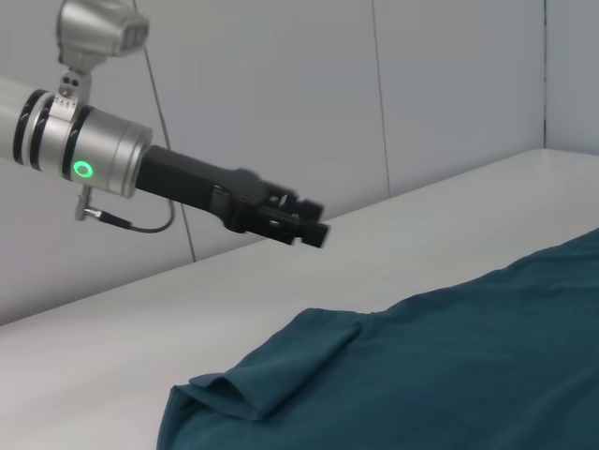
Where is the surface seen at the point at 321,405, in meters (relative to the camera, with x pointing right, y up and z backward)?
(0.014, -0.155, -0.494)

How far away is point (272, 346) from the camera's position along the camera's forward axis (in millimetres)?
564

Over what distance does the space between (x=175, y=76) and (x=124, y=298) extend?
12.48 inches

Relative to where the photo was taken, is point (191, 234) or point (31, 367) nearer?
point (31, 367)

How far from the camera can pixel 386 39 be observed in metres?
0.958

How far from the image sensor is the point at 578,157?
45.28 inches

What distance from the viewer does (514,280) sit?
2.163 feet

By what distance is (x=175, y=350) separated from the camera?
25.14 inches

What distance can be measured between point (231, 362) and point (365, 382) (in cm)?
15.5

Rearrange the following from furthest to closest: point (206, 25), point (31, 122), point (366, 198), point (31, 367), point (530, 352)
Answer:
point (366, 198) > point (206, 25) > point (31, 367) > point (530, 352) > point (31, 122)

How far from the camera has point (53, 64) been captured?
714 millimetres

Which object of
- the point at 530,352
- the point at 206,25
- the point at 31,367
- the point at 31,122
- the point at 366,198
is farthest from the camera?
the point at 366,198

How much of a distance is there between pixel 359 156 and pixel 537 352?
541 mm

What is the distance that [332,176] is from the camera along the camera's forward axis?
0.982m

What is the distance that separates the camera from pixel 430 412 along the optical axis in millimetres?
468

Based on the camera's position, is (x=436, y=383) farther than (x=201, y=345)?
No

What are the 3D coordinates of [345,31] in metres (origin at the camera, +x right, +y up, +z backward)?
(0.065, 0.313, -0.914)

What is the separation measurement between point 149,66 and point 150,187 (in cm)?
35.5

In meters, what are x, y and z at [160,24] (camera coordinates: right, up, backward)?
(-0.194, 0.270, -0.766)

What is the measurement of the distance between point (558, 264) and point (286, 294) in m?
0.330

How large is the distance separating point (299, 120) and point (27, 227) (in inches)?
16.86

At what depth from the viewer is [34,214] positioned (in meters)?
0.755

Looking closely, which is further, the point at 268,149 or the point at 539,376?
the point at 268,149
